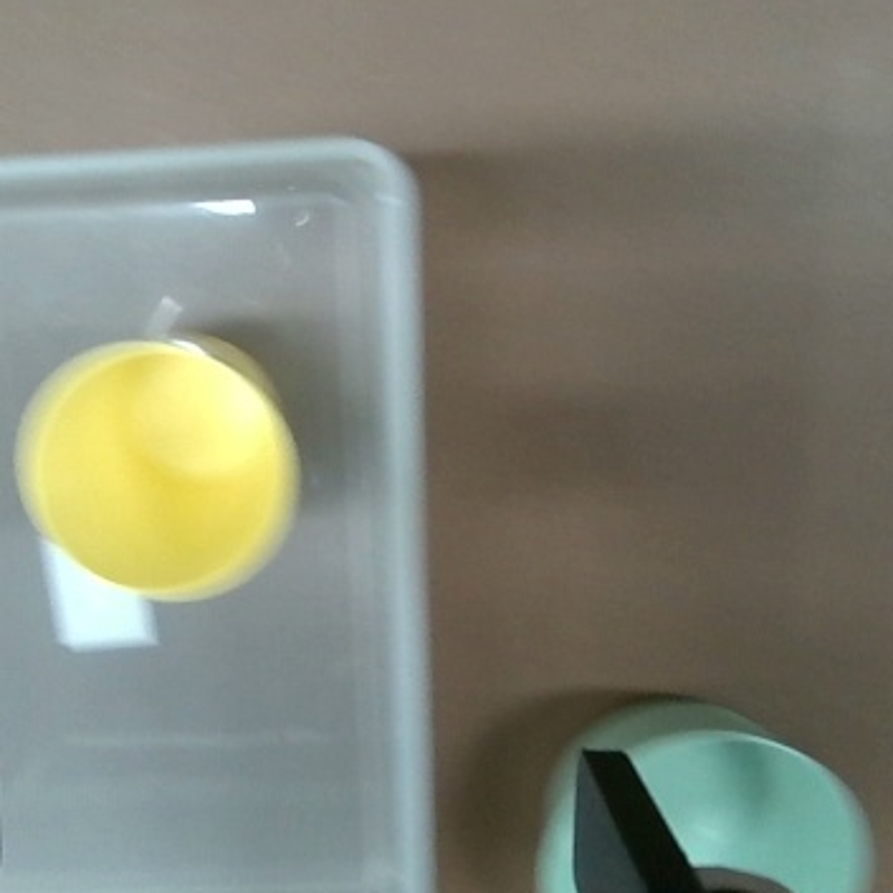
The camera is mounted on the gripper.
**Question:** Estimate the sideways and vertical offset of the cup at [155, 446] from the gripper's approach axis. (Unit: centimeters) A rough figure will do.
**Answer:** 6 cm left, then 4 cm up.

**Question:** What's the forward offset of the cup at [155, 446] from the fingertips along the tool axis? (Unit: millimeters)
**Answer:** About 203 mm.

